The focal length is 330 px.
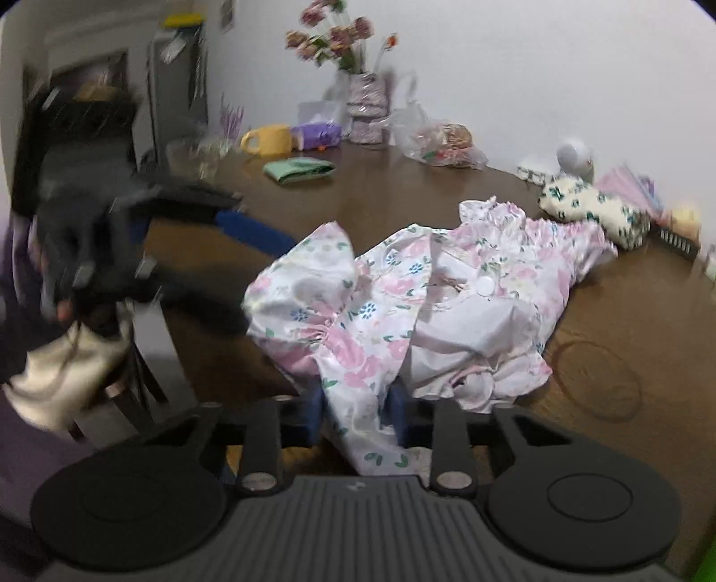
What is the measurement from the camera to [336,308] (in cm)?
15.5

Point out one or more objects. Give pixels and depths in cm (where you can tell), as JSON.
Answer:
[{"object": "clear plastic bag", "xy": [441, 141]}, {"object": "patterned vase", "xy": [365, 108], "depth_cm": 93.2}]

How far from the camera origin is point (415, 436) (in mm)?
92

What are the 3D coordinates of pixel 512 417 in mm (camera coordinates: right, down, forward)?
(41, 30, 80)

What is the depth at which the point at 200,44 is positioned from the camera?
2.156m

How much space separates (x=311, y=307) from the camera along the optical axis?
15.1 centimetres

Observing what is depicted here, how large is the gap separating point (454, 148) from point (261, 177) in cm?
44.0

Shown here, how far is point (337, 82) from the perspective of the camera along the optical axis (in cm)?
113.3

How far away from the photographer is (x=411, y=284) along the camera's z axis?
0.583 ft

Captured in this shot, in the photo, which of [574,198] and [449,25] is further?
[449,25]

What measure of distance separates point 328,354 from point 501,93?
85.2 centimetres

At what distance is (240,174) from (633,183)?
0.807 m

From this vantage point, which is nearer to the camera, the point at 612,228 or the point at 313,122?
the point at 612,228

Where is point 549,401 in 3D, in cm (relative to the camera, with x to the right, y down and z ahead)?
(11.6, 5.9, 17.6)

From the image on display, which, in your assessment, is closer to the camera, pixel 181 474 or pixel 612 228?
pixel 181 474

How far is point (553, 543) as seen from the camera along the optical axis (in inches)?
1.42

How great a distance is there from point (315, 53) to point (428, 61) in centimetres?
36.8

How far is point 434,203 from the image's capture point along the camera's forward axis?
0.477 meters
